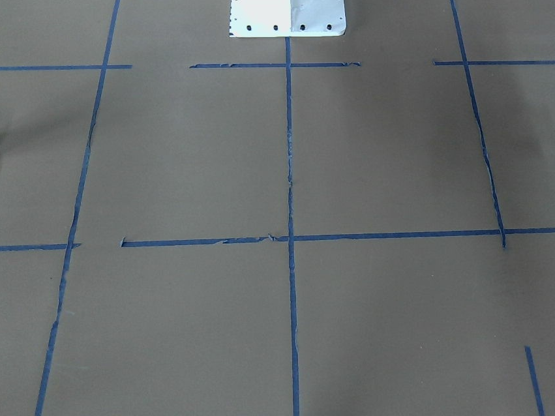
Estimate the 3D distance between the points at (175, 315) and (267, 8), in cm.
69.8
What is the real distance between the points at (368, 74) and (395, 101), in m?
0.092
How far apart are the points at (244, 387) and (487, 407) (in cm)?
39.6
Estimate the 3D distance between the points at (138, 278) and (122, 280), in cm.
2.8
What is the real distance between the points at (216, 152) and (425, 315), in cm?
50.3
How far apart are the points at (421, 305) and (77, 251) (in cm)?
62.3
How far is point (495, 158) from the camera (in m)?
0.923
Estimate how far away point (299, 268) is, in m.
0.812
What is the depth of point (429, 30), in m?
1.056
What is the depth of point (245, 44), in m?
1.014
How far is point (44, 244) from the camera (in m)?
0.811
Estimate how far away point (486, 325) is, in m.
0.784
